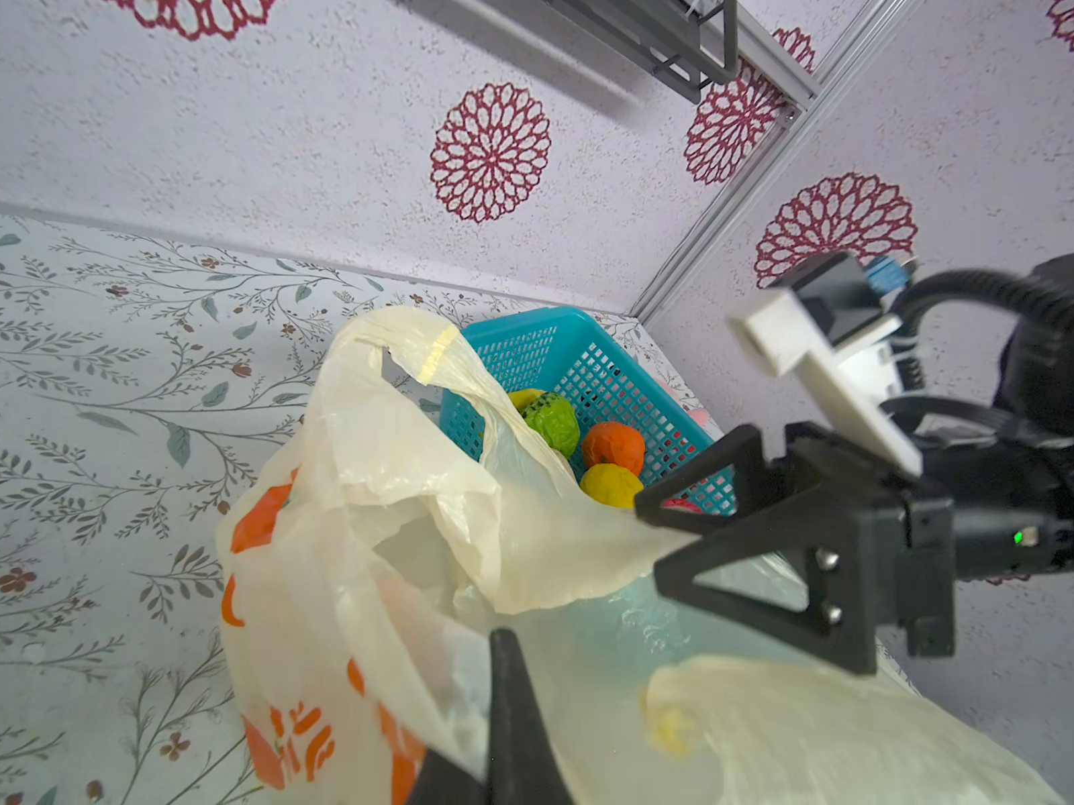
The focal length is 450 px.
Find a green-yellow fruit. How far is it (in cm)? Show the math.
Location: (550, 414)
Opposite edges: (535, 400), (578, 442)
Size in the image = sqrt((578 - 535)**2 + (442 - 400)**2) = 60 px
True size ~ 6.1 cm
Distance from the camera = focal length * true size / size in the image = 450 * 6.1 / 60 = 45.8 cm
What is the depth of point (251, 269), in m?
0.495
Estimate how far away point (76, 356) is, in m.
0.349
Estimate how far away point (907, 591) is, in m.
0.164
